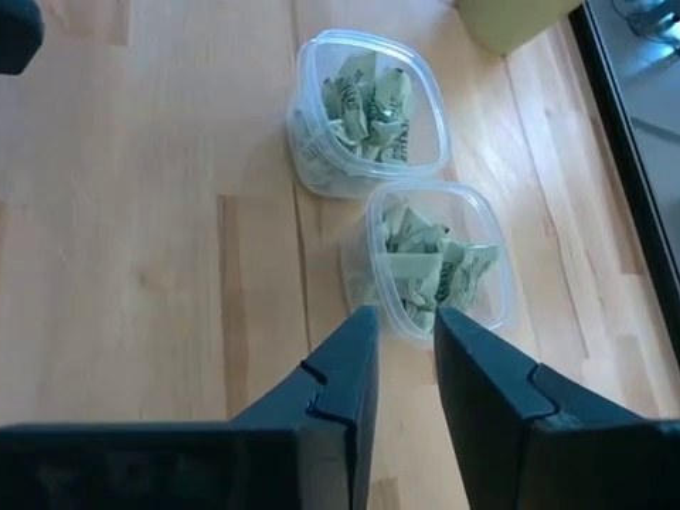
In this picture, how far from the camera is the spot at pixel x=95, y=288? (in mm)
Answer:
208 millimeters.
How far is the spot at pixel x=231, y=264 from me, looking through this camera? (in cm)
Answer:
23.9 centimeters.
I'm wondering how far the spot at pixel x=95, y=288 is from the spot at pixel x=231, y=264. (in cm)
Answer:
6.1 centimeters.
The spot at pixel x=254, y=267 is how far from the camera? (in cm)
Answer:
24.4 centimeters.
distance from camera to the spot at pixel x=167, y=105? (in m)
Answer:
0.250 meters.
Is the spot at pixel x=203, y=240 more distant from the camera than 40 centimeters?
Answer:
Nope.
